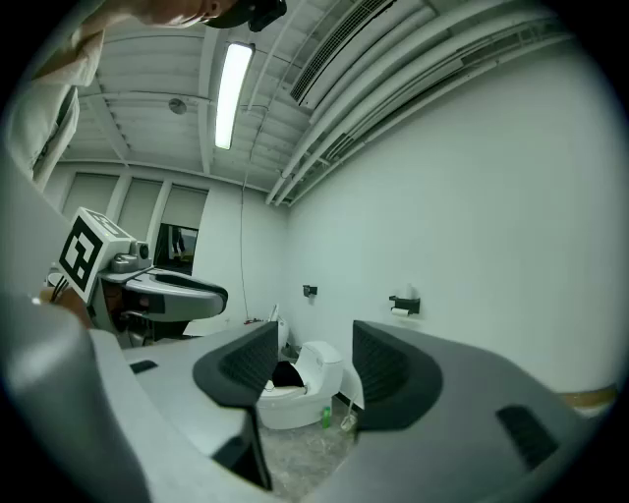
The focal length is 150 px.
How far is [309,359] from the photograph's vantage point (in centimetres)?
100.0

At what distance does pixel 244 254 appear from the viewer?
7.492 ft

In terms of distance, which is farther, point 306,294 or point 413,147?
point 306,294

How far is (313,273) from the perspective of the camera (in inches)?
69.50

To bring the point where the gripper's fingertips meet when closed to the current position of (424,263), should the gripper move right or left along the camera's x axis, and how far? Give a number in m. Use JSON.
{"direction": "right", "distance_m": 0.644}

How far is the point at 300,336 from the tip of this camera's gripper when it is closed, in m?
2.005

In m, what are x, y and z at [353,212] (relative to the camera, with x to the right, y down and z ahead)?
(0.357, -0.338, 1.338)

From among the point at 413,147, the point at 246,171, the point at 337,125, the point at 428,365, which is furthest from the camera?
the point at 246,171

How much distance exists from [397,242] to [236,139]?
86.09 inches

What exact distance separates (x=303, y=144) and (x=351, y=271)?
1324 millimetres

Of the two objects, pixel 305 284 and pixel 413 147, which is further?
pixel 305 284

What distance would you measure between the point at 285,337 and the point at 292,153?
8.147 feet

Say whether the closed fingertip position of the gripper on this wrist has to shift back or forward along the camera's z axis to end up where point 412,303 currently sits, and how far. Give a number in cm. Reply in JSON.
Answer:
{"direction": "forward", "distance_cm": 59.0}

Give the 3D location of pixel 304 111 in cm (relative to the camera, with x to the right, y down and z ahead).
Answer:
(-11.6, -147.7, 125.3)

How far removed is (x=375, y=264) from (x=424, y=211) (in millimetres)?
490

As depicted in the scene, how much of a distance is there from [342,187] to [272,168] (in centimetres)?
128.6

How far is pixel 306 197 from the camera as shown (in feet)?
7.486

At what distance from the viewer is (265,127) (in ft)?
4.657

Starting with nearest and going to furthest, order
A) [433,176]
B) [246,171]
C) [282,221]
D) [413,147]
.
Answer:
[433,176], [413,147], [246,171], [282,221]

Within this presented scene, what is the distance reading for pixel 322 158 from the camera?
5.132ft

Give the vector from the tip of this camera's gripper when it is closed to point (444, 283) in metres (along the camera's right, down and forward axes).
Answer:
(0.699, 0.132, 0.526)

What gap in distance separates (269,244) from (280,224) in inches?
17.40

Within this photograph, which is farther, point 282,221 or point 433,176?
point 282,221

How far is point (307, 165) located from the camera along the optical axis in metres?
1.610

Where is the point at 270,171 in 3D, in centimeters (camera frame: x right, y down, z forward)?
(-71.8, -125.9, 219.7)

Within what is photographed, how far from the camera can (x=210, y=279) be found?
1937 mm

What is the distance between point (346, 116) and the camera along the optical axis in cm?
99.9
